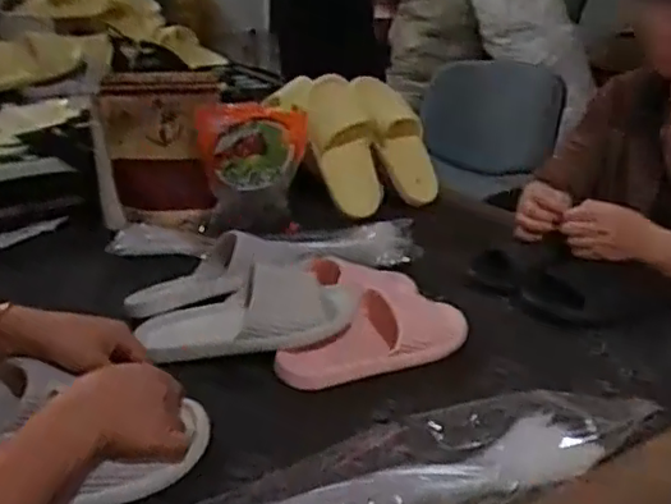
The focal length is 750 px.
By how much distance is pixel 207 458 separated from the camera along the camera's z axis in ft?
2.32

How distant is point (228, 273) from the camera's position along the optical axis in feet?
3.33

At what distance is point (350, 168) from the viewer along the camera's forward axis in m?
1.37

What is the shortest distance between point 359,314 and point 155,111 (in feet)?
1.62

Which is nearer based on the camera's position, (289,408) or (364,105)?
(289,408)

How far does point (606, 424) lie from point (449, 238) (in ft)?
1.72

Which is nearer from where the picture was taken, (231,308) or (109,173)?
(231,308)

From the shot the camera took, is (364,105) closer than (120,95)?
No

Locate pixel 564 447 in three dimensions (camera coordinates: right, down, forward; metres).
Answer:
(0.217, 0.185, 0.718)

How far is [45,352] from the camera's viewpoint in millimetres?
716

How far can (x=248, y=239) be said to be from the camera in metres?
1.01

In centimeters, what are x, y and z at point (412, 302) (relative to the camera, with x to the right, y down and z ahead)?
(9.4, 6.2, 91.9)

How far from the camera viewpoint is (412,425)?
73.4cm

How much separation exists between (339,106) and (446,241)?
0.35 metres

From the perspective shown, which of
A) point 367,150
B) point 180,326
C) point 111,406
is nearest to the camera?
point 111,406

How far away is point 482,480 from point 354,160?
0.78 metres

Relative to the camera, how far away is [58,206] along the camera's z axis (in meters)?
1.30

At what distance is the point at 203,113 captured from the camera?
117.4cm

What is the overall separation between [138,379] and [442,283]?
1.793ft

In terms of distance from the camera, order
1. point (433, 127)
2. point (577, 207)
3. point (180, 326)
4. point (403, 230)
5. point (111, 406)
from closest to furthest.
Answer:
point (111, 406) → point (180, 326) → point (577, 207) → point (403, 230) → point (433, 127)

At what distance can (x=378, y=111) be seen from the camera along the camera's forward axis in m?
1.38

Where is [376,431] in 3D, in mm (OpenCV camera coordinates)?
(39, 172, 719)

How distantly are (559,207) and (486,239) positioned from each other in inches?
5.21
